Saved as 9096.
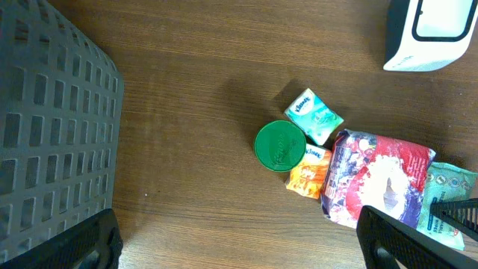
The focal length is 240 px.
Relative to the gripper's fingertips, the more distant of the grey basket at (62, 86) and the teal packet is the teal packet.
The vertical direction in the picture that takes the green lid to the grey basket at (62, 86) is up.
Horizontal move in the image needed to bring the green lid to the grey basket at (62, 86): left.
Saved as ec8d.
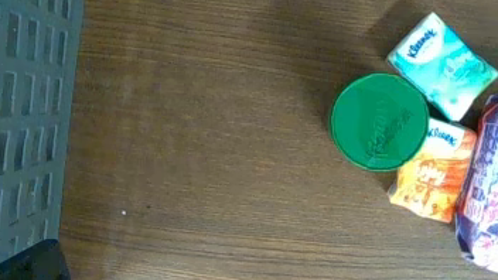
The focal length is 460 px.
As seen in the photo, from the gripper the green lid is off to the right.
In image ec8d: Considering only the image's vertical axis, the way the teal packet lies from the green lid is up.
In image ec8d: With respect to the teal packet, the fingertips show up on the left side of the frame.
